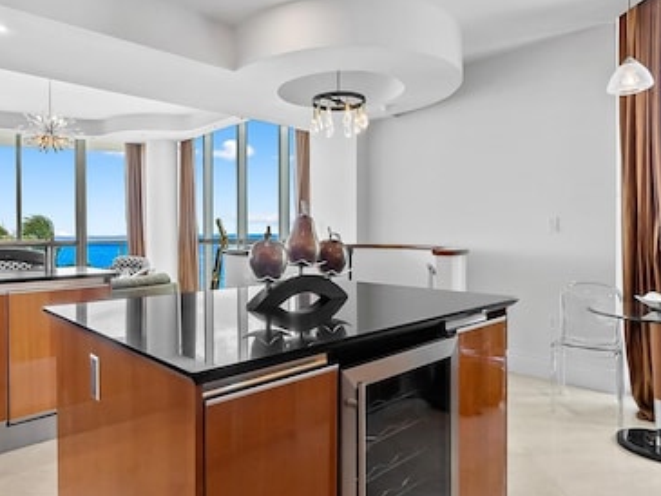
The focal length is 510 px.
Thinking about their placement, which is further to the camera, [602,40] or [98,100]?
[98,100]

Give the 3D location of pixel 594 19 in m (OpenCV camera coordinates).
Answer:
(1.91, -1.68, 3.88)

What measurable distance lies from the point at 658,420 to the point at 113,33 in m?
3.94

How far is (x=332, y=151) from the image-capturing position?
19.6ft

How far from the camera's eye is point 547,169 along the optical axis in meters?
4.34

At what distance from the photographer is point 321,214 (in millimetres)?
6152

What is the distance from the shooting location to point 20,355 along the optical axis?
269cm

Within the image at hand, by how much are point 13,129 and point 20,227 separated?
1.63 m

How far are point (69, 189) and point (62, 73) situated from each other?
5195mm

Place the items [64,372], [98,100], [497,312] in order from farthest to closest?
1. [98,100]
2. [497,312]
3. [64,372]

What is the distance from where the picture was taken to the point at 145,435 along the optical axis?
3.56 ft

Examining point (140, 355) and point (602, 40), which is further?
point (602, 40)

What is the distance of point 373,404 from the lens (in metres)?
1.36

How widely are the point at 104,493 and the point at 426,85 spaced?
3.88m

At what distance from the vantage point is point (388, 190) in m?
5.61

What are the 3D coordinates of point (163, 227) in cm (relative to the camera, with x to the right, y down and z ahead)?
(-292, -37, 859)

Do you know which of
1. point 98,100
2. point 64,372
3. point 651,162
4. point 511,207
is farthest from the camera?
point 98,100

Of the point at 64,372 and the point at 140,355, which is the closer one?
the point at 140,355

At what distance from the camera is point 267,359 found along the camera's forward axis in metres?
1.03

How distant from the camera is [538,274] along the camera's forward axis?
4.43m

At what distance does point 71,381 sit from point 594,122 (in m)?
4.05

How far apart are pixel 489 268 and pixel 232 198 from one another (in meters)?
4.49

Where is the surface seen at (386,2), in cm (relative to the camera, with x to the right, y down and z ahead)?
(35, -161, 336)
